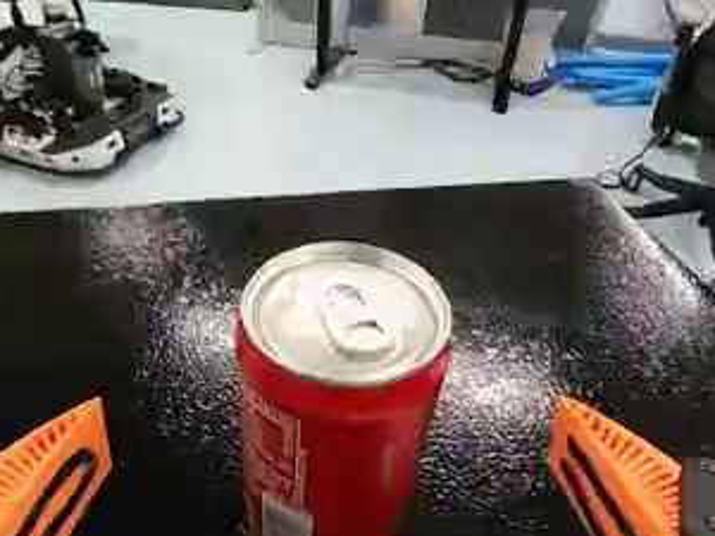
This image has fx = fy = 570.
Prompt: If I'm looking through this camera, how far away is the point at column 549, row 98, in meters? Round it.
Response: That's 2.8 m.

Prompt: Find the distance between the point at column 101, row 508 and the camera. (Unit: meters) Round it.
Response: Somewhere near 0.2 m.

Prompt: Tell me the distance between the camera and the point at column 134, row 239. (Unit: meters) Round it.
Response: The point at column 134, row 239 sits about 0.3 m away.

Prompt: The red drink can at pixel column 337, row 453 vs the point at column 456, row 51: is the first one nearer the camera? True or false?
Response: true

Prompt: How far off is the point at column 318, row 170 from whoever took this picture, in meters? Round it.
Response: It's roughly 2.1 m from the lens.

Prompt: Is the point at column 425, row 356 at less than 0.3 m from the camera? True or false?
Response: true

